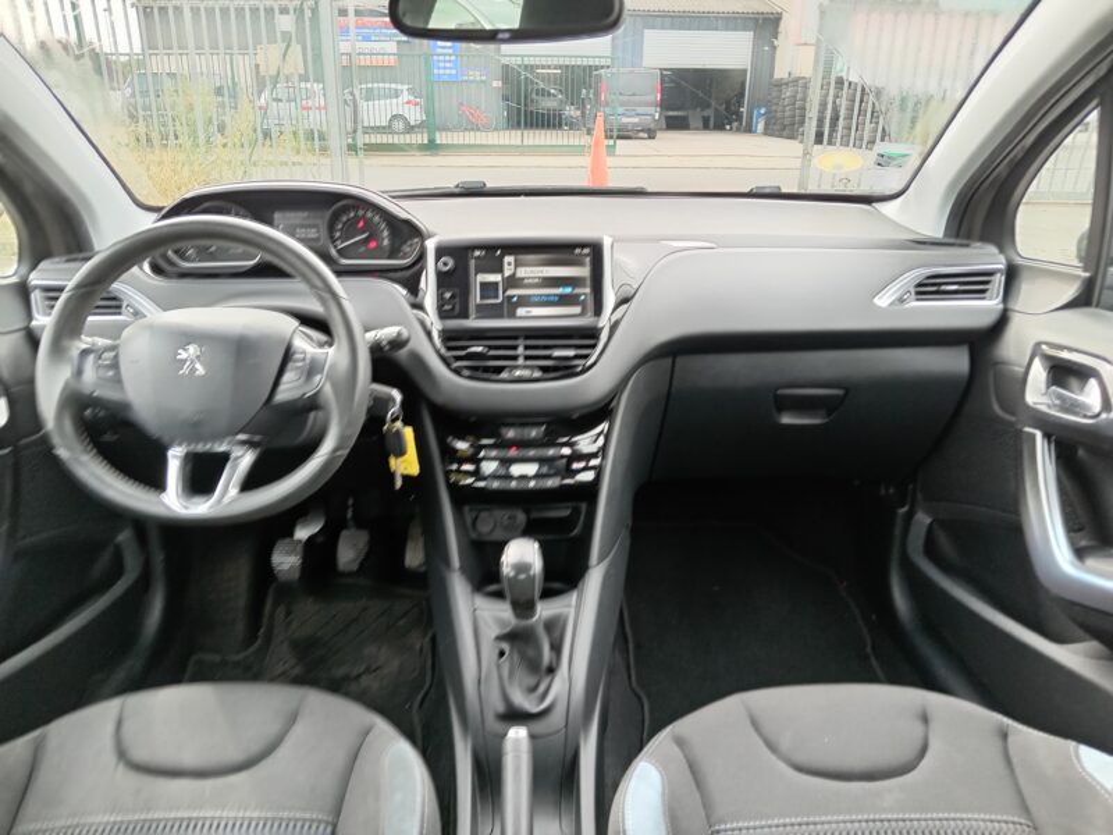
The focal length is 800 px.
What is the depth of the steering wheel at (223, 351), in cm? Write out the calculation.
Opposite edges: (34, 370), (370, 370)
True size ≈ 36.7 cm
Apparent size = 370 − 34 = 336 px
Distance from the camera = focal length × true size ÷ apparent size = 800 × 36.7 ÷ 336 = 87.4 cm
